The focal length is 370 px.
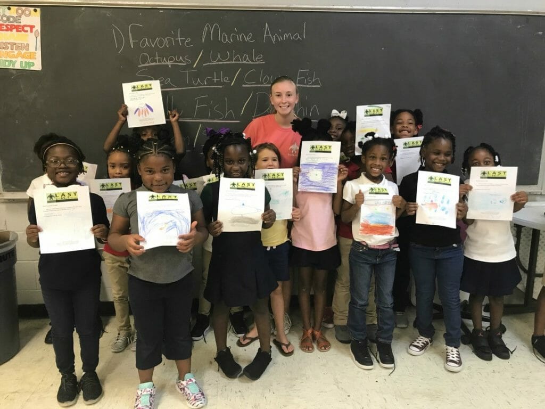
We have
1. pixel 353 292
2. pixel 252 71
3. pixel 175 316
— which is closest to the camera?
pixel 175 316

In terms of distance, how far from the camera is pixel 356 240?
7.10 ft

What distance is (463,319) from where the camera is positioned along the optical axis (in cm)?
275

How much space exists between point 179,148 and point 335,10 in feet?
4.78

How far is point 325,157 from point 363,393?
1.32 m

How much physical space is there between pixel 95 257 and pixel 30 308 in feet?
4.62

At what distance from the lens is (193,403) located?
190cm

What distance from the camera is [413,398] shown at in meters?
1.98

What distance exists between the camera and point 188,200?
5.60ft

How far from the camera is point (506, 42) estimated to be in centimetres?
270

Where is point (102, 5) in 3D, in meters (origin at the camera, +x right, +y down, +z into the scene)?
(-1.14, -1.34, 2.46)

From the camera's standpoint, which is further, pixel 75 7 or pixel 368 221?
pixel 75 7

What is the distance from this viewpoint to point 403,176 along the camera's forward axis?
2.40 m

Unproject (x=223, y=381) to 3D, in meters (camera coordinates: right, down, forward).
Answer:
(-0.28, 1.02, 2.11)

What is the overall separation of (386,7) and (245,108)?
1.22 meters

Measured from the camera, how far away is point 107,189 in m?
2.18

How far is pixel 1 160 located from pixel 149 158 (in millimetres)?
1646

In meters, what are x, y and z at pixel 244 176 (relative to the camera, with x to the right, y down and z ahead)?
(-0.15, -0.15, 1.97)

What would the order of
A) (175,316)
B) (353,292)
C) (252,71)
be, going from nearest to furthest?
(175,316) < (353,292) < (252,71)

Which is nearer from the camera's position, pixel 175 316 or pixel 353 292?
pixel 175 316

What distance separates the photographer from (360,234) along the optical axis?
212cm

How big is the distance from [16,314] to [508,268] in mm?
3124

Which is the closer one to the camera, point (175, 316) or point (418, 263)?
point (175, 316)
